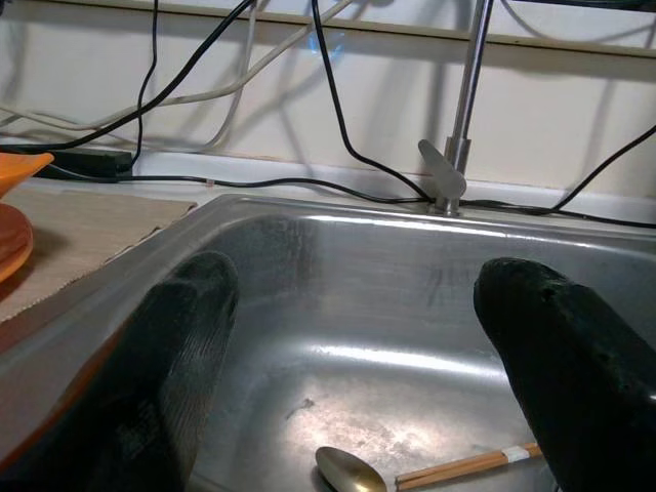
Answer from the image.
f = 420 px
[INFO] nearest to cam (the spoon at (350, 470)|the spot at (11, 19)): the spoon at (350, 470)
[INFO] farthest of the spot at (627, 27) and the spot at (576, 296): the spot at (627, 27)
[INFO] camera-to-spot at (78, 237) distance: 303 millimetres
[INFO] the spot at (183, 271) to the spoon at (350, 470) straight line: 314 millimetres
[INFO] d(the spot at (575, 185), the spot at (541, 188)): 46 millimetres
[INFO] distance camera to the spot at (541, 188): 549 millimetres
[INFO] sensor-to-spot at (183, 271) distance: 83 millimetres
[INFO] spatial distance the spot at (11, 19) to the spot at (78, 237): 398 millimetres
